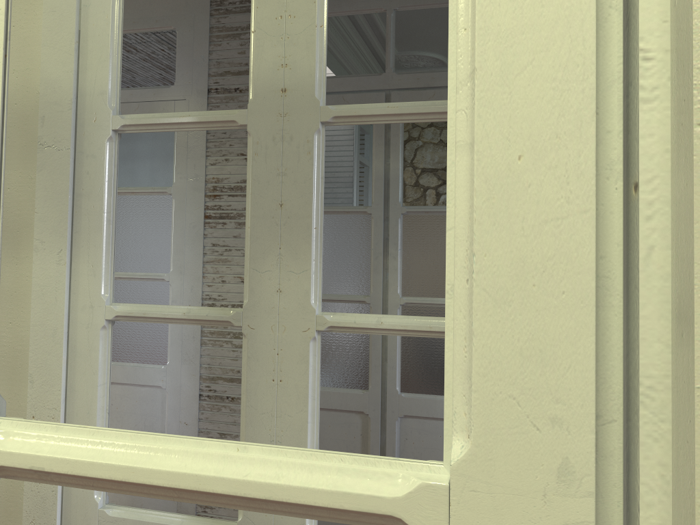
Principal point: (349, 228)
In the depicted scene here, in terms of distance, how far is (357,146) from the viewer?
2.83 m

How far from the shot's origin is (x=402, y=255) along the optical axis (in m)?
2.75

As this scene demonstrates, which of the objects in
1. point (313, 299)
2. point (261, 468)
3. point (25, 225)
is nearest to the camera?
point (261, 468)

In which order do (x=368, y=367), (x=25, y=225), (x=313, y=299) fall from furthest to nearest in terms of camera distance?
(x=368, y=367), (x=25, y=225), (x=313, y=299)

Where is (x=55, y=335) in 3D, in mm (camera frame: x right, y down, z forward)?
(-682, 247, 1400)

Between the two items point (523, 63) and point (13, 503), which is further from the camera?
point (13, 503)

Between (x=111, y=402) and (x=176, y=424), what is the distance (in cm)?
40

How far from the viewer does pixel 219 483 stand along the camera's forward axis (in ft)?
1.23

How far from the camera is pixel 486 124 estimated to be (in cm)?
34

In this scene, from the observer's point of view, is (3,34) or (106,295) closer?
(3,34)

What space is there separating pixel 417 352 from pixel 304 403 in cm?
153

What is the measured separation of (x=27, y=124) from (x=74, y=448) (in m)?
1.27

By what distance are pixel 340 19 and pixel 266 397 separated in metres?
2.10

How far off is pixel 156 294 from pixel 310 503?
9.41 ft

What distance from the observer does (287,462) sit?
1.23ft

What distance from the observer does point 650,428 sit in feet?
1.04

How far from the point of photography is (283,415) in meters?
1.26

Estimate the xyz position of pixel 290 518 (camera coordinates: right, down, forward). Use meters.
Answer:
(-0.12, 0.60, 1.25)

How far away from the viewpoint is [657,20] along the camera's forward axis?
33 centimetres

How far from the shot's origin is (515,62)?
13.5 inches

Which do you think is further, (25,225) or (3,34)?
(25,225)

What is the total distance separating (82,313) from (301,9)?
85 centimetres

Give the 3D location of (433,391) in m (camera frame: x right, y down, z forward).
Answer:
(0.37, 0.72, 2.69)
